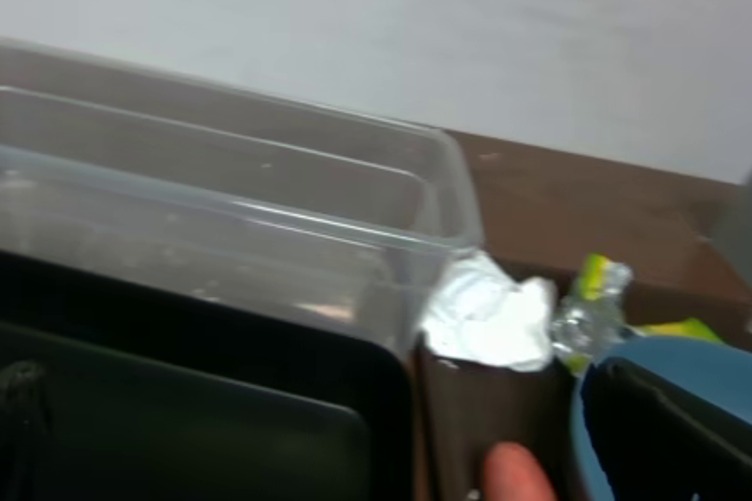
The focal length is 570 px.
In the left-right direction, how far is the black container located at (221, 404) from the fingers?
48 mm to the left

How much approach distance remains between the fingertips and the black container?
131 mm

In the eye-in-hand camera, how far vertically is the black container from the gripper's approach line?
143 mm down

